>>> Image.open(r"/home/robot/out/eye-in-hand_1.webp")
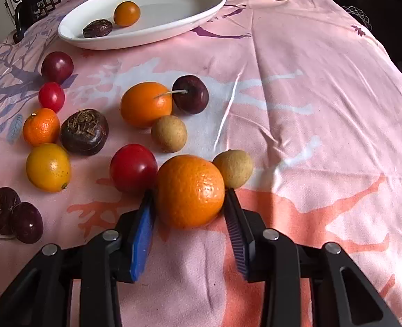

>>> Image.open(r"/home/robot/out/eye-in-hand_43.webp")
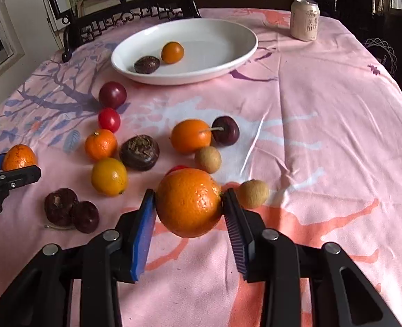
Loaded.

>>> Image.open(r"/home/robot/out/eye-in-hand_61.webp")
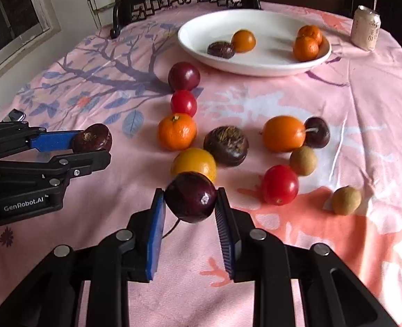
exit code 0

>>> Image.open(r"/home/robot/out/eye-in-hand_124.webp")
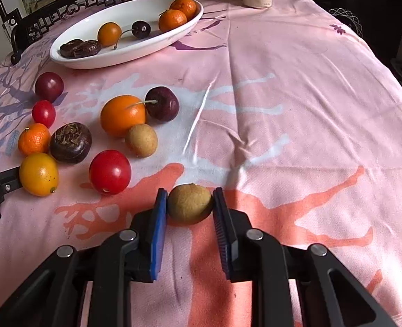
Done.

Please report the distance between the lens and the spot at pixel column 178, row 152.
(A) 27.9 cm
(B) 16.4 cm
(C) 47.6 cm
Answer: (B)
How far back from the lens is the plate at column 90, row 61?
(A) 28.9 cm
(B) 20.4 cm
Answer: (B)
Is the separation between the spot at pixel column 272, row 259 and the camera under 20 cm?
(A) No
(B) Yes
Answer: (B)
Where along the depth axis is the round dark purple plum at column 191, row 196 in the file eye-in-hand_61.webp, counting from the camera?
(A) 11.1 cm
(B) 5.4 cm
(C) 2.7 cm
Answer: (A)
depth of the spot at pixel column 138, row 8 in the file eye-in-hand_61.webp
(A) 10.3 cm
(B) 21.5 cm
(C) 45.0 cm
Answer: (C)
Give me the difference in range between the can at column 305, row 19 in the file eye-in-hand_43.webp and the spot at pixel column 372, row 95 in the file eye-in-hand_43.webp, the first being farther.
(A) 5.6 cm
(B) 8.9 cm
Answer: (B)
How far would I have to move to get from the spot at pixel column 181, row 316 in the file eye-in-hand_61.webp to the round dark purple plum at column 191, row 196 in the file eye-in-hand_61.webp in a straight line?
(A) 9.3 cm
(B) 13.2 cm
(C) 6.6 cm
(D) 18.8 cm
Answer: (A)
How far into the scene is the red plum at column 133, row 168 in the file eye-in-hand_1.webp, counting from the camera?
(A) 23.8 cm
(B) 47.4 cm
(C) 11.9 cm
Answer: (C)
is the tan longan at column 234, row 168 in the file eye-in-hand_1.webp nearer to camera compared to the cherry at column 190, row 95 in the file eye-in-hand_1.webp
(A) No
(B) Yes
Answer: (B)
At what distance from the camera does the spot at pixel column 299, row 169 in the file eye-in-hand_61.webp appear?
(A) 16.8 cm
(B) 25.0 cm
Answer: (A)
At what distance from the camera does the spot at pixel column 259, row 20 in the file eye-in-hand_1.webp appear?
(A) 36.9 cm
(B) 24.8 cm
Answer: (B)
